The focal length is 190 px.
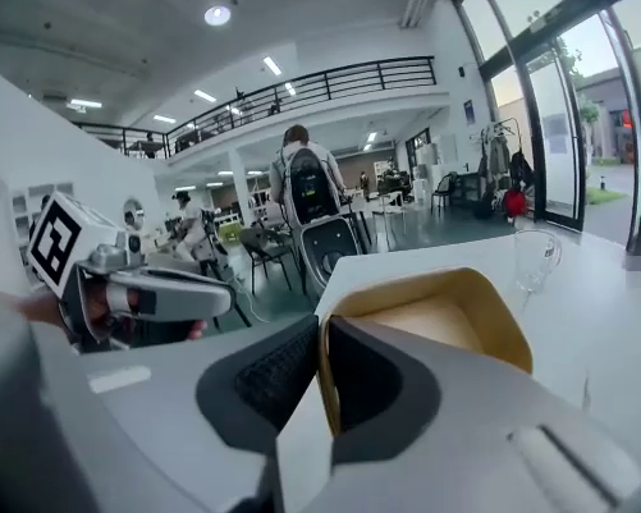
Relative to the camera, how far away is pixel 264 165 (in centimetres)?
491.7

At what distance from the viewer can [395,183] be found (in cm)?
482.1

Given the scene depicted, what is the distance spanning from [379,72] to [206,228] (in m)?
5.02

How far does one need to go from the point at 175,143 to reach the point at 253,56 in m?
3.54

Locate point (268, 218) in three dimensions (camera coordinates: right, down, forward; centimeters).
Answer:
(-125.4, -89.3, 445.6)

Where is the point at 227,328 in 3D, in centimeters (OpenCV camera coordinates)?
(-86.7, 68.9, 171.6)

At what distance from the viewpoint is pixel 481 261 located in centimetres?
41.4

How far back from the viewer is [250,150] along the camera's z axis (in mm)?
4567

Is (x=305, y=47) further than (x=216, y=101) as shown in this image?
No

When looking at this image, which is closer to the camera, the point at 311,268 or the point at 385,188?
the point at 311,268

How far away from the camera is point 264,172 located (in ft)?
16.40

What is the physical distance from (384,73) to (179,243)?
220.63 inches

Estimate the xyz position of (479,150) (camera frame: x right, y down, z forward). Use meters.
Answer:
(3.021, -1.896, 2.656)

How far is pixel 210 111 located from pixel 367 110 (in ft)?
14.31

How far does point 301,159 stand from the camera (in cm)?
111.2

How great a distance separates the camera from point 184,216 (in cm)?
261.8

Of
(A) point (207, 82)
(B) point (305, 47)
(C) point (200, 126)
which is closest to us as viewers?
(B) point (305, 47)

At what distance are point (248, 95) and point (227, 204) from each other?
314.7 cm

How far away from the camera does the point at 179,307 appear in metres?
0.14

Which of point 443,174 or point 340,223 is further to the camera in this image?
point 443,174

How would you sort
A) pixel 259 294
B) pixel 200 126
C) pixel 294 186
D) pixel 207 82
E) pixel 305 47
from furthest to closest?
pixel 200 126
pixel 207 82
pixel 305 47
pixel 259 294
pixel 294 186

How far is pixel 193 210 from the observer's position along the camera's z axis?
260.7cm

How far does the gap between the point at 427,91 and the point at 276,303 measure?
5.03 m
